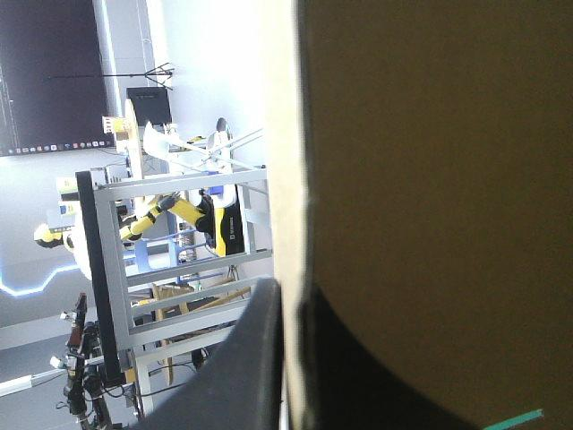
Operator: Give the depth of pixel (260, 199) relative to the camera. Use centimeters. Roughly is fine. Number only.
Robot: 310
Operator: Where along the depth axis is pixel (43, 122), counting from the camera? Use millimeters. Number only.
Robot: 4063
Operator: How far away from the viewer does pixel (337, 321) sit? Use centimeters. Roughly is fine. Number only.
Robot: 9
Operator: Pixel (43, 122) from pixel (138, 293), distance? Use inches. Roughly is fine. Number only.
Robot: 76
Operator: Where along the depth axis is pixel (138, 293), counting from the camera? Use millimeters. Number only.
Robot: 3313
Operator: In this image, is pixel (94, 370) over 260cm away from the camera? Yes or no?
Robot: no
